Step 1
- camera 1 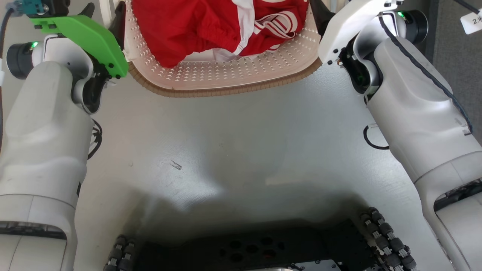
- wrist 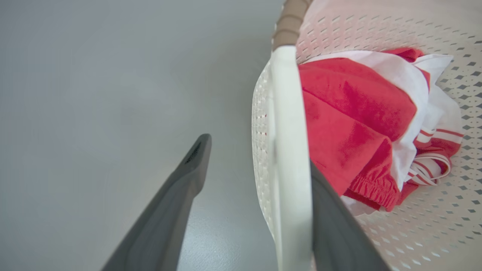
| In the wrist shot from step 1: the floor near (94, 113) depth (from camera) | 7.7 in |
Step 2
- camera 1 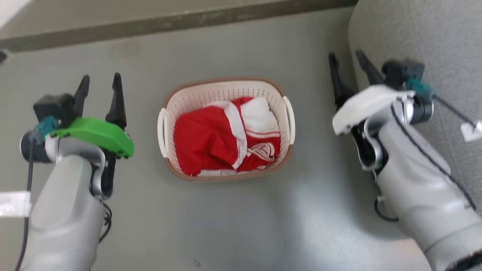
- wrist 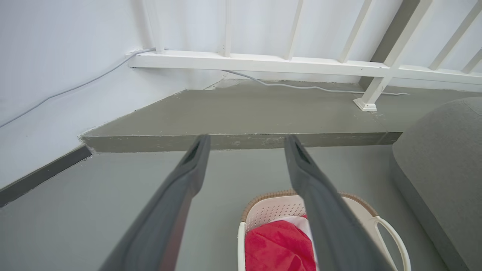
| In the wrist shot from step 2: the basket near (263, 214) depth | 16.2 in |
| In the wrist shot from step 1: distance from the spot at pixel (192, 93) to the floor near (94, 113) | 4.3 in |
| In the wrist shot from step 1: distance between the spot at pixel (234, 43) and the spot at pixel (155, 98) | 4.3 in |
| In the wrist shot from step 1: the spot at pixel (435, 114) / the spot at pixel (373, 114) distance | 4.2 in |
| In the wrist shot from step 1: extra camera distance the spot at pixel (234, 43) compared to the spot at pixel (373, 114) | 2.4 in |
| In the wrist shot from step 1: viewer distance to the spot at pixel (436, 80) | 7.6 in |
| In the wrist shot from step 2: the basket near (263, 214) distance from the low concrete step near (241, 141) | 9.7 in |
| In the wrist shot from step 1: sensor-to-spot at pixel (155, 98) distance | 8.0 in |
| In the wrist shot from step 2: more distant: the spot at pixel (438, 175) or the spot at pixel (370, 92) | the spot at pixel (370, 92) |
